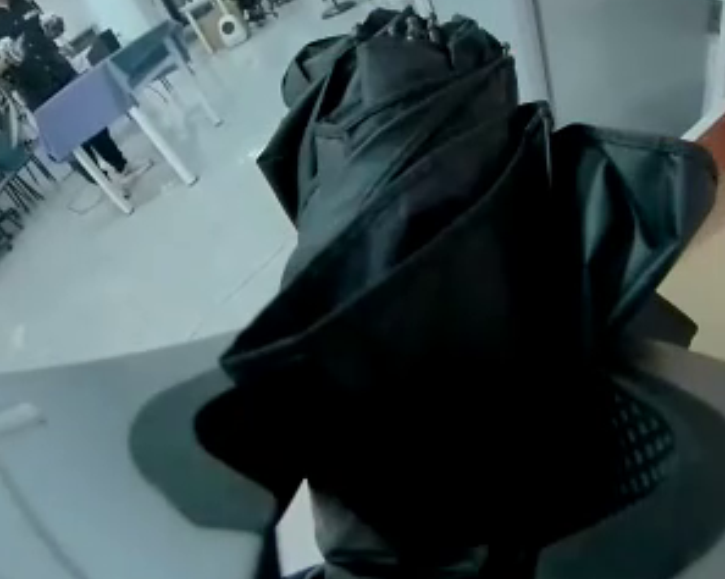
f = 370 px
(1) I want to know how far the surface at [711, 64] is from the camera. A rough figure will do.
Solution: Around 0.5 m.
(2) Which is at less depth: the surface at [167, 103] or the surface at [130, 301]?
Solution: The surface at [130, 301] sits closer.
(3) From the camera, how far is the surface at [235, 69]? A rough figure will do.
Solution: It's about 3.2 m away.
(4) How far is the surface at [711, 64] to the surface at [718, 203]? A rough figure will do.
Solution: They're about 0.7 m apart.
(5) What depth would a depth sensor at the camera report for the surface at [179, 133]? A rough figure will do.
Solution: It's 2.6 m away.
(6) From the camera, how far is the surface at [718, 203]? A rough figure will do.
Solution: Somewhere near 0.3 m.
